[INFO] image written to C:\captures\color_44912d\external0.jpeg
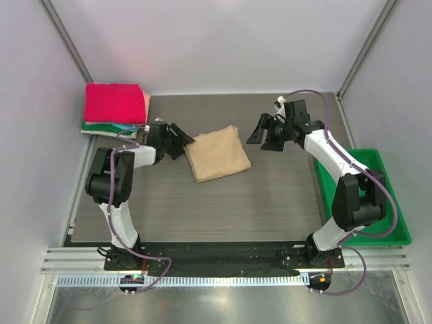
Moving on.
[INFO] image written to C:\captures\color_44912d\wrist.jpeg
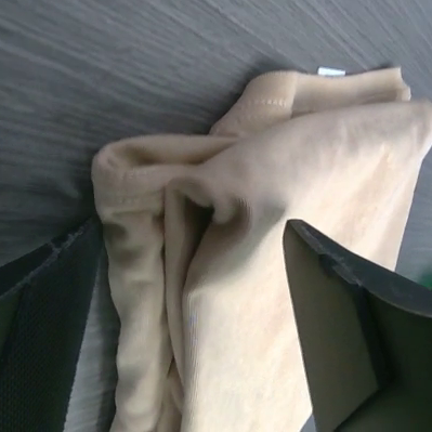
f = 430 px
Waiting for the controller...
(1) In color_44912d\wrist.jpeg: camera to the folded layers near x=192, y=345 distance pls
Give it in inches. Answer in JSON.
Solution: {"result_in": 5.9}
